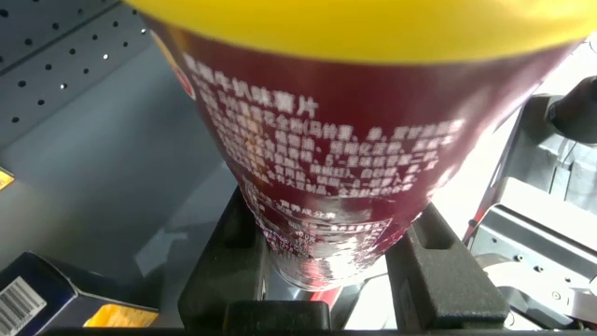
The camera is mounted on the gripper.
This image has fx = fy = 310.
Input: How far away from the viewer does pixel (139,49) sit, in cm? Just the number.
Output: 32.8
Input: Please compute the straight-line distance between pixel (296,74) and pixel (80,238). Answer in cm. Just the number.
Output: 24.9
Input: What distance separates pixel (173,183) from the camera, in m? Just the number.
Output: 0.251
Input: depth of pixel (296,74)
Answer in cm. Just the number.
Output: 3.6
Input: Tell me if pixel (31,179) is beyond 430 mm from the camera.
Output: no
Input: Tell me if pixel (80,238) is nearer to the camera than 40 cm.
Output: yes
